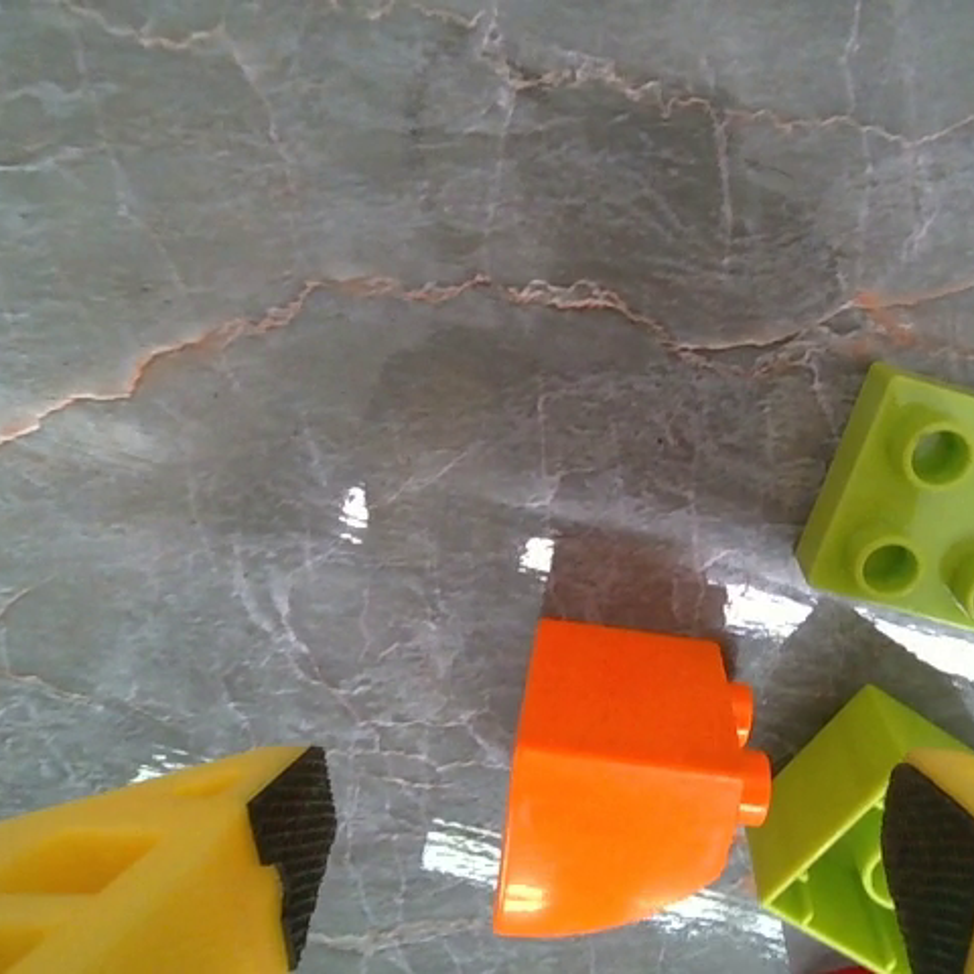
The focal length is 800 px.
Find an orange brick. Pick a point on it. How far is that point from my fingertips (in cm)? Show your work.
Where the fingertips would meet: pixel (606, 784), depth ≈ 9.4 cm
Orange brick: pixel (617, 794), depth ≈ 10.0 cm
Forward = object depth − fingertip depth = 10.0 − 9.4 = 0.6 cm
Right of the fingertips ≈ 0.1 cm
Down from the fingertips ≈ 0.4 cm
Total distance = √(forward² + right² + down²) = √(0.6² + 0.1² + 0.4²) = 0.7 cm
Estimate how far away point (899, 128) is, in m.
0.099
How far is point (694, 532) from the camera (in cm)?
11.9
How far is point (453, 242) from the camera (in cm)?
10.6
